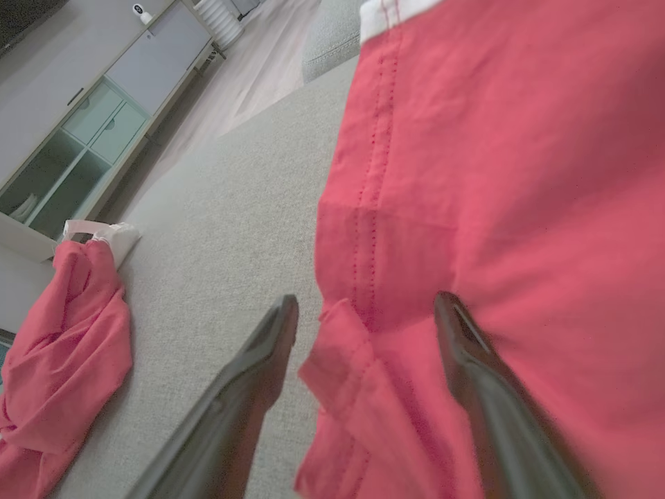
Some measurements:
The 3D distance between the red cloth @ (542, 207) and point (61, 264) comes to 31 cm.
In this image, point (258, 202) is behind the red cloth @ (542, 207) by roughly 16 cm.
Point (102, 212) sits 228 cm from the camera.
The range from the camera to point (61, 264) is 26 cm.
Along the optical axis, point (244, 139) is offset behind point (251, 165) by 6 cm.
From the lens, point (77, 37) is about 237 cm away.
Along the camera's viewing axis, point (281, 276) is 17 cm out.
